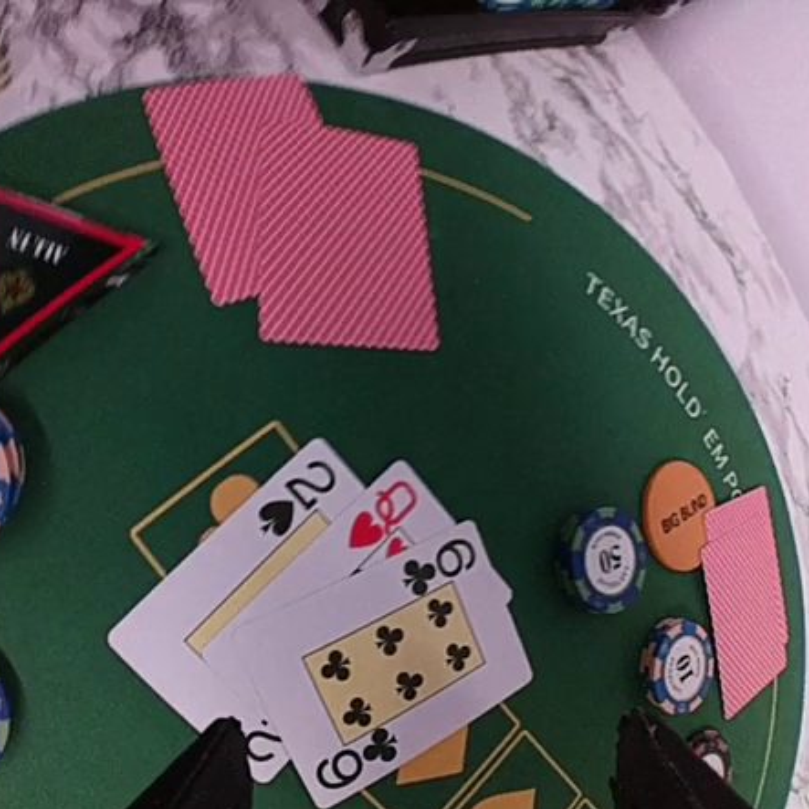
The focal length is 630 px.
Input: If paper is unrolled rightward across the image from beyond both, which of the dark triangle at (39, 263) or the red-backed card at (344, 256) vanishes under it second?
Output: the red-backed card
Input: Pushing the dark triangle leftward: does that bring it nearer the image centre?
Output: no
